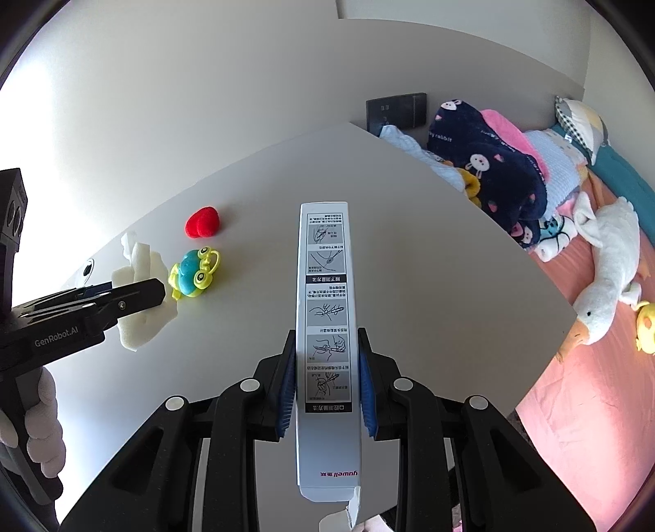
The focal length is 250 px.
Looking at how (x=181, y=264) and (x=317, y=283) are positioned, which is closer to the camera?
(x=317, y=283)

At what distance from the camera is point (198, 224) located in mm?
276

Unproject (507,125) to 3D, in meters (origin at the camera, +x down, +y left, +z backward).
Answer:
(-0.338, -0.407, -0.384)

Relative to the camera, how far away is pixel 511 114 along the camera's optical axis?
2.036 ft

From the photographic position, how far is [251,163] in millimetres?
375

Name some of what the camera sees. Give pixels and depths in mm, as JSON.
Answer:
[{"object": "white box", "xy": [325, 327], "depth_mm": 103}, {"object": "table", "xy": [430, 266], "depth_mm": 235}]

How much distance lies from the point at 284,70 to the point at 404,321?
0.400 metres

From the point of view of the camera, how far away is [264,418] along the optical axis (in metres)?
0.065

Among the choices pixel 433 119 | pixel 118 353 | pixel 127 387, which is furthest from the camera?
pixel 433 119

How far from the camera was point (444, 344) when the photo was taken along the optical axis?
0.632 feet

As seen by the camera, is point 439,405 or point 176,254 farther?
point 176,254

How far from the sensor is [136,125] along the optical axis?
24.1cm

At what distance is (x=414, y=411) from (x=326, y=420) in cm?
4.1

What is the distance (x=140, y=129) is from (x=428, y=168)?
0.437 metres

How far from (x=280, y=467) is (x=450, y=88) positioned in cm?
77.2

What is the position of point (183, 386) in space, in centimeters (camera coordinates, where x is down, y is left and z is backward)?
(10.6, 13.7, -19.4)

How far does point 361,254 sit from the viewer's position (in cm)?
25.2

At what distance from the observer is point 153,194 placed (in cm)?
33.7
